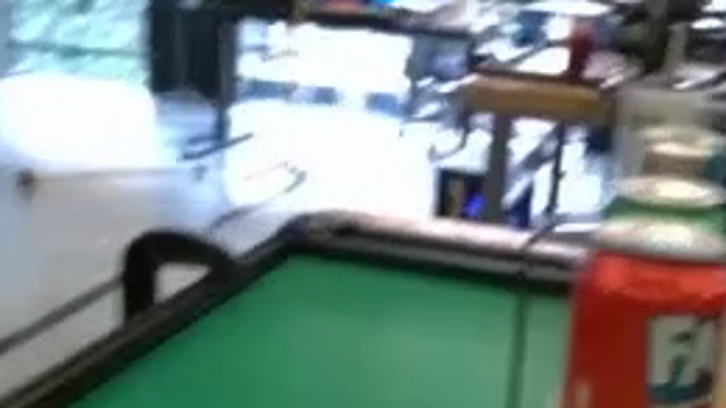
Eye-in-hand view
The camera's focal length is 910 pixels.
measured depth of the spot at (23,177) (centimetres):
411
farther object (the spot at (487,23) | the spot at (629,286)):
spot at (487,23)
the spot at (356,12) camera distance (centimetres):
378
